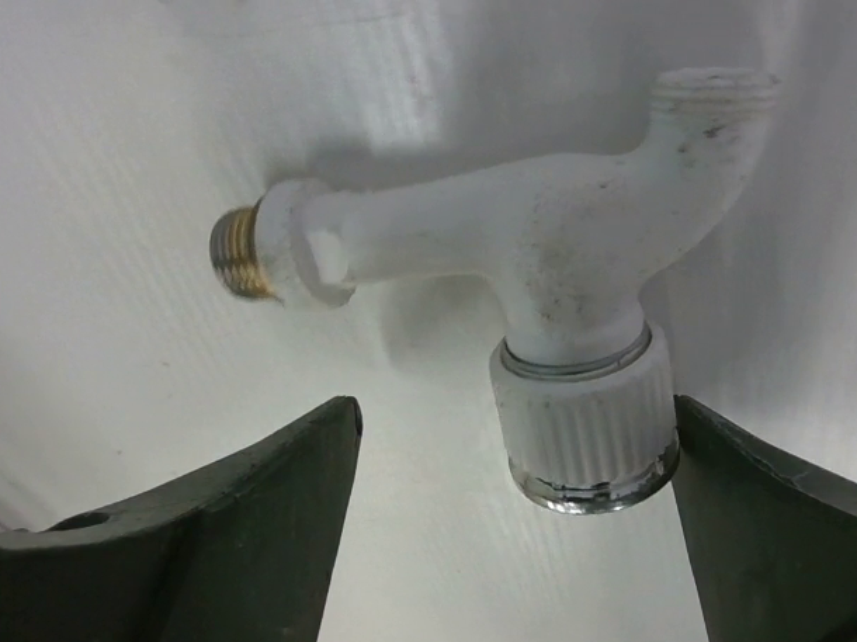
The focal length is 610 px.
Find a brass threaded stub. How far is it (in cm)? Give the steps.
Location: (231, 246)
Endpoints: (230, 211), (246, 298)
Apparent span = sqrt((246 - 230)^2 + (298 - 211)^2) = 88 px
Physical span: about 1.9 cm
Distance from the camera = focal length * physical span / apparent span = 610 * 1.9 / 88 = 13.2 cm
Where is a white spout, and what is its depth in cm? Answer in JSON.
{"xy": [565, 225], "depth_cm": 10.3}
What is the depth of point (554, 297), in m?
0.109
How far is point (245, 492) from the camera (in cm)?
8.7
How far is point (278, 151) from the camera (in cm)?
13.1
